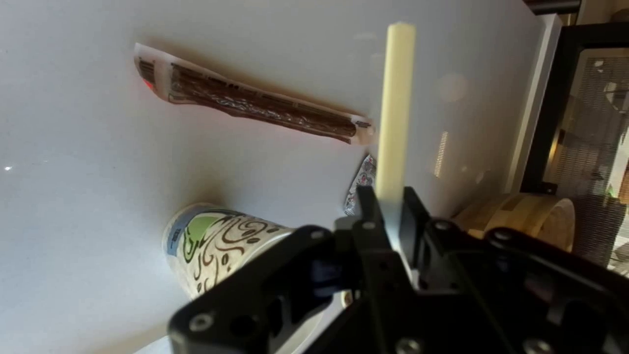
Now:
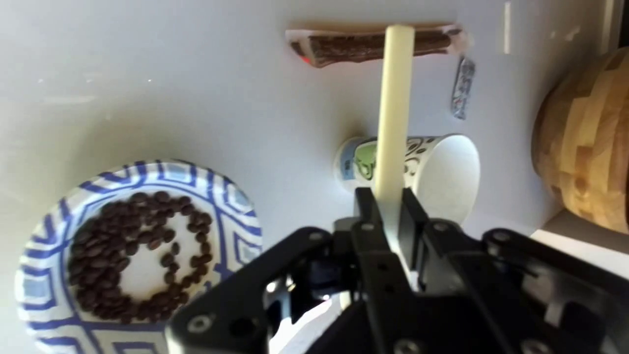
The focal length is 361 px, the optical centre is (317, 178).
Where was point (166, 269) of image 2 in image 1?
out of view
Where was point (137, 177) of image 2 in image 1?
out of view
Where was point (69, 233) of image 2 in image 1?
out of view
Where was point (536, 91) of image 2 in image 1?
[439, 212]
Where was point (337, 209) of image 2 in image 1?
[156, 292]
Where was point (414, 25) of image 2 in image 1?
[318, 101]
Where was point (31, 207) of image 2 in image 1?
out of view
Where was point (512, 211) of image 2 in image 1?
hidden
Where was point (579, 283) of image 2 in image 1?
on the gripper
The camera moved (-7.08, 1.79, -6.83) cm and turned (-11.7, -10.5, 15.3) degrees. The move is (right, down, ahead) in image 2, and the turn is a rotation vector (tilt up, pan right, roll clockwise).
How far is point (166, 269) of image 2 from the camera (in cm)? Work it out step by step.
Match in image 1: out of view, so can't triangulate
Depth by eye ≈ 27.3 cm
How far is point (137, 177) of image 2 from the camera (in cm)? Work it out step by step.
Match in image 1: out of view, so can't triangulate
Depth by eye ≈ 21.5 cm
